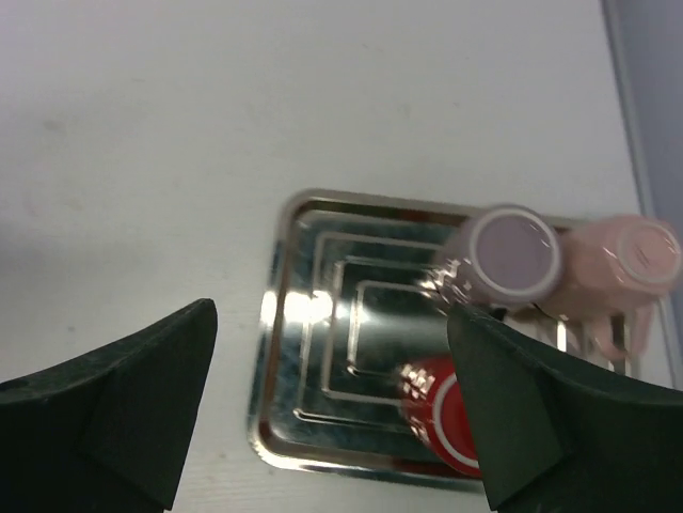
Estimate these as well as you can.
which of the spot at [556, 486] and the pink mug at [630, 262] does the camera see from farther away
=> the pink mug at [630, 262]
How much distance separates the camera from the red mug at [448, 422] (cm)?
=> 29.5 centimeters
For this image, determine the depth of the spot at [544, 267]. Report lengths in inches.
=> 12.7 inches
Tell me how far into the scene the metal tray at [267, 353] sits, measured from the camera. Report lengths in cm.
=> 39.1 centimeters
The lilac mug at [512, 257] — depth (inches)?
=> 12.8 inches
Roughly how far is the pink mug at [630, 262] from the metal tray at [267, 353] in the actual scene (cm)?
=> 30.3 centimeters
